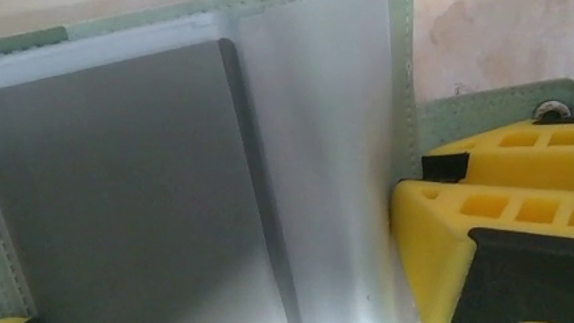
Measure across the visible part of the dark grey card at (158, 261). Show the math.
Physical size ≈ 5.4 cm
Edge pixels: (33, 293), (276, 232)
Size in pixels = √((276 - 33)² + (293 - 232)²) = 251 px
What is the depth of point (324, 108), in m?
0.114
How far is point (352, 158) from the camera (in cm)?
11.9
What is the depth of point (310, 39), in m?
0.110
